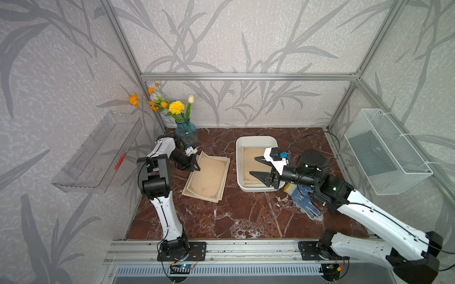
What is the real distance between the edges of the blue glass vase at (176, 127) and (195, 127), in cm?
11.3
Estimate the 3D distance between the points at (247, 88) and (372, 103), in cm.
64.7
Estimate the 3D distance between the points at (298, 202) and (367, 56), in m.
0.807
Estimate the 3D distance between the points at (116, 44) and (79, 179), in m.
0.608
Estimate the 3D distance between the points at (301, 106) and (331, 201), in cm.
81.3
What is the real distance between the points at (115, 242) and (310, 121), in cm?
131.6
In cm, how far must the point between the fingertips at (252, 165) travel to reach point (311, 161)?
20.3
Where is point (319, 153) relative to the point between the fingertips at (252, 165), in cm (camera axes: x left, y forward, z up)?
-17.8, -12.0, 4.8
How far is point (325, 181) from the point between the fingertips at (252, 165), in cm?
23.1
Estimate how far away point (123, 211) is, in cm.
85.3
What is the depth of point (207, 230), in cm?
81.1
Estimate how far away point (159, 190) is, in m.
0.564
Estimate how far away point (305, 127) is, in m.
1.236
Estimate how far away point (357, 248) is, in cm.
55.3
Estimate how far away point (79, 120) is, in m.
0.626
